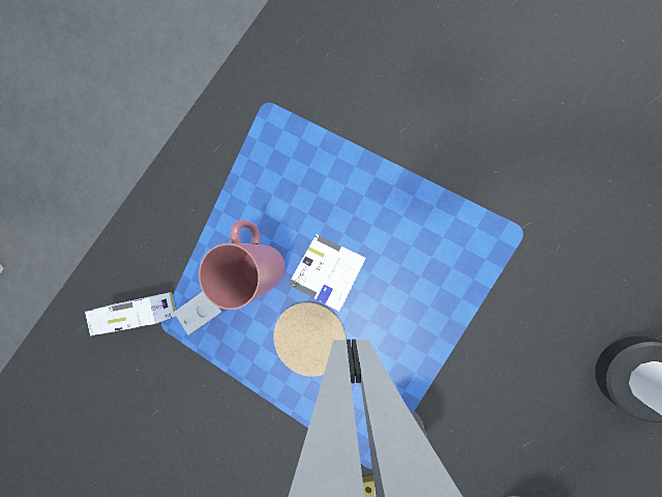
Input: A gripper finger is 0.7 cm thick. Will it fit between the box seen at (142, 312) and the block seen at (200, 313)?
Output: yes
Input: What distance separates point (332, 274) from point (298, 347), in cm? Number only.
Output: 11.8
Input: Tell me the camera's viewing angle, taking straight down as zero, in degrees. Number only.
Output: 12
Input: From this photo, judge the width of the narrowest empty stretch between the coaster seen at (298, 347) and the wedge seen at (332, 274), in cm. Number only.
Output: 1.3
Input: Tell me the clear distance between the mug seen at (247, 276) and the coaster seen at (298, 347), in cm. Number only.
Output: 3.5
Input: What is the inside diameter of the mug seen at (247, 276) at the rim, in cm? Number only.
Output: 7.2
